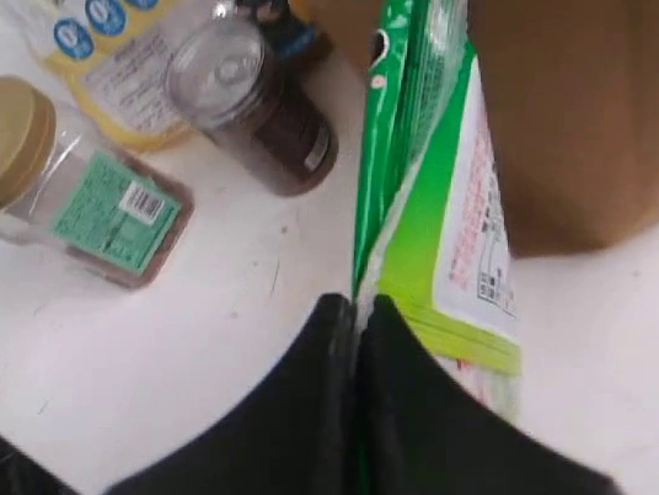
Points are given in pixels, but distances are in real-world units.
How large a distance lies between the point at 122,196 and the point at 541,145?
312 mm

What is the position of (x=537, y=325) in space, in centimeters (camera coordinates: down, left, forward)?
(4.8, -12.8, 37.5)

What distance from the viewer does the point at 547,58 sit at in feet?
0.663

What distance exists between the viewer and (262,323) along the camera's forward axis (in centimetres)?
45.4

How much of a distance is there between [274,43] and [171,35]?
0.282 feet

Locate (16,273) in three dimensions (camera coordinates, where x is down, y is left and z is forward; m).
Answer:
(0.024, 0.290, 0.578)

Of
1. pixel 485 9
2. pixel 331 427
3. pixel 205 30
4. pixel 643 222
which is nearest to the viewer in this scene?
pixel 331 427

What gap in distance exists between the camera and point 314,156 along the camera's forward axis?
447 mm

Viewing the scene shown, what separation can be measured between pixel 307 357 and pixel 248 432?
2.2cm

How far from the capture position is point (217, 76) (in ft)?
1.273

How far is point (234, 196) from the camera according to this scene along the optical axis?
19.89 inches

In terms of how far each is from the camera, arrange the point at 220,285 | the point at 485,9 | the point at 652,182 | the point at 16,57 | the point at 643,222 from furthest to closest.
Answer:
the point at 16,57 > the point at 220,285 > the point at 643,222 > the point at 652,182 > the point at 485,9

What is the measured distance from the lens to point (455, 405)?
77 millimetres

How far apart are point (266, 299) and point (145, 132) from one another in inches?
7.95

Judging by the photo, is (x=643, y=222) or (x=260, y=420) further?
(x=643, y=222)

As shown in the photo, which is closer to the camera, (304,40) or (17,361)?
(304,40)

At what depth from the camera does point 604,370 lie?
1.155ft

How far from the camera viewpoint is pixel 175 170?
54.2 cm

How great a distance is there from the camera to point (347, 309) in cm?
10.9

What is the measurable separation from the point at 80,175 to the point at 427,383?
38.6 cm

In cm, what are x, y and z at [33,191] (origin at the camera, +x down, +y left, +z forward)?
(-3.6, 19.0, 39.7)

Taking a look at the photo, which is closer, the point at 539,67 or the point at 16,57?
the point at 539,67

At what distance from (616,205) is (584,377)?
0.109m
